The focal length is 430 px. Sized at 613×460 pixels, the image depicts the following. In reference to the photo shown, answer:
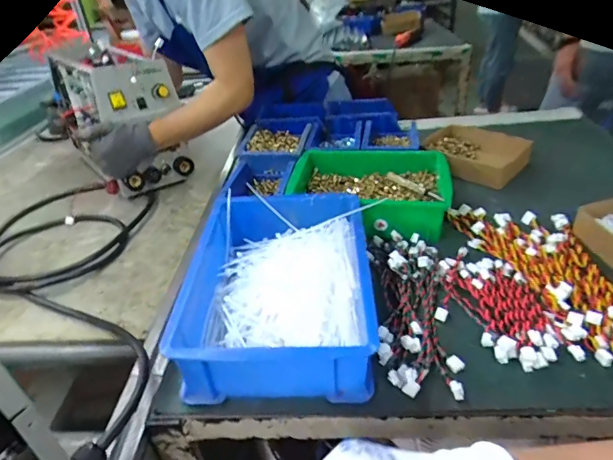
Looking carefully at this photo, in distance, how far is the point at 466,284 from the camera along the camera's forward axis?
1.846ft

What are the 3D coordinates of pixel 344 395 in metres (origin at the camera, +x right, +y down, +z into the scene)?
(0.038, 0.165, 0.433)

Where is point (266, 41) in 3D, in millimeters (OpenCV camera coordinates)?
(-89, -415, 955)

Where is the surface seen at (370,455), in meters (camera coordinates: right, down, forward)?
(0.039, 0.138, 0.266)

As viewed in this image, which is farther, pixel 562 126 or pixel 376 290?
pixel 562 126

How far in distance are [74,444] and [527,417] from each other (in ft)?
1.48

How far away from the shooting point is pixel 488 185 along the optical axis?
0.79 meters

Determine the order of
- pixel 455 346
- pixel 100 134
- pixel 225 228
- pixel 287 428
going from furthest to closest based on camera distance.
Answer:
1. pixel 100 134
2. pixel 225 228
3. pixel 455 346
4. pixel 287 428

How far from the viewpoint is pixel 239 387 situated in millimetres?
438

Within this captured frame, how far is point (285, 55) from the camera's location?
95.1cm

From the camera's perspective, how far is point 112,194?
2.754 ft

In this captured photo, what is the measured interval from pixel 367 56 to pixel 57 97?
42.48 inches

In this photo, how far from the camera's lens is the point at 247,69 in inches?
34.02

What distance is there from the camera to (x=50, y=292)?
2.073 feet

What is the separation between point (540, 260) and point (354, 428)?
342mm

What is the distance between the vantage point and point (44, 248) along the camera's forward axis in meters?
0.74

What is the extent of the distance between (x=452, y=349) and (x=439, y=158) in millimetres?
338

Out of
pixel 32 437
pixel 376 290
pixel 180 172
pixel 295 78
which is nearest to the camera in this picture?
pixel 32 437

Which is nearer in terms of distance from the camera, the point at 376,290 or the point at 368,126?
the point at 376,290

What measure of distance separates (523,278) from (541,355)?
0.13 m

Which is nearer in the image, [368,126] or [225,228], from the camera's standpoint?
[225,228]

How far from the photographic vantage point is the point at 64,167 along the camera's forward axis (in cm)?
101.0

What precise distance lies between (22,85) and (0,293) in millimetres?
1303
